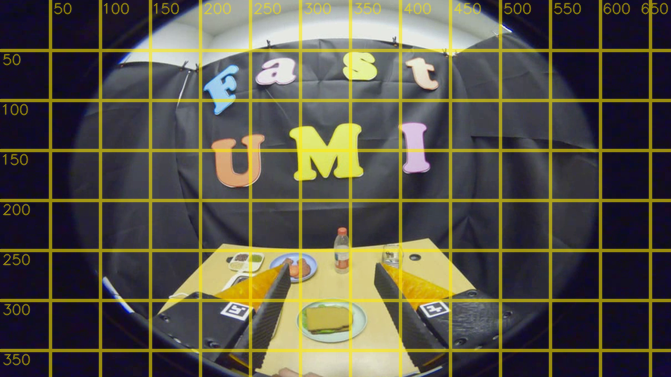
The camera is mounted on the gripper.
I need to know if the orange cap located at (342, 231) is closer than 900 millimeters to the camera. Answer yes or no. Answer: yes
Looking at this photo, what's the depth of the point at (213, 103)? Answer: 755 millimeters
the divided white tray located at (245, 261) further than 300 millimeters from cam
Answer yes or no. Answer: yes
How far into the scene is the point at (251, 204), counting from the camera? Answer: 907 millimeters
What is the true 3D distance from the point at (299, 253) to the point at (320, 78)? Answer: 1017 millimeters
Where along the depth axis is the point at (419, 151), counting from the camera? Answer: 862 millimeters
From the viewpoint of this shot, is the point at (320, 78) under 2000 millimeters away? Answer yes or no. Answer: yes
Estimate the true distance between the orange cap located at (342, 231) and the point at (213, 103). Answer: 1077 millimeters
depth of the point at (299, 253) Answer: 754 millimeters
